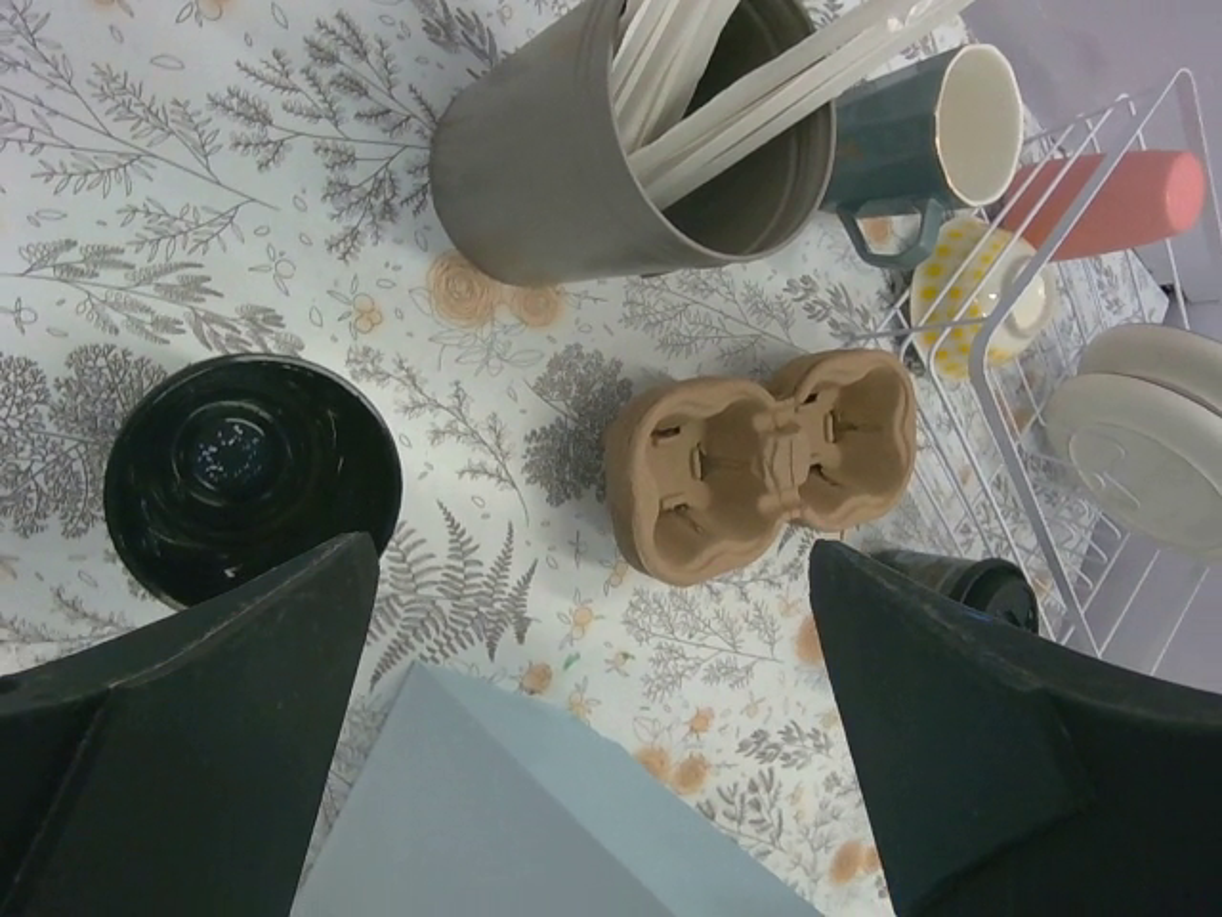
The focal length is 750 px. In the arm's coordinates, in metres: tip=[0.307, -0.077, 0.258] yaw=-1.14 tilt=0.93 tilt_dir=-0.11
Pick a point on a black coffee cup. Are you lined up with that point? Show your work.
Black coffee cup: at (252, 457)
Where the gripper would land if it went straight down: (359, 473)
Error right in the picture: about -0.025 m
Error up in the picture: about 0.003 m
Picture right, in the arm's axes = (cos(yaw), sin(yaw)) = (cos(-1.14), sin(-1.14)) = (0.418, -0.909)
Picture up, in the arm's axes = (-sin(yaw), cos(yaw)) = (0.909, 0.418)
Move = error right * picture right + error up * picture up = -0.025 * (0.418, -0.909) + 0.003 * (0.909, 0.418) = (-0.008, 0.024) m
Target = tip + move = (0.307, -0.077) + (-0.008, 0.024) = (0.299, -0.053) m
Length of the move = sqrt((-0.008)^2 + 0.024^2) = 0.025 m
Lined up (within 0.02 m)? 0.025 >= 0.02, so no
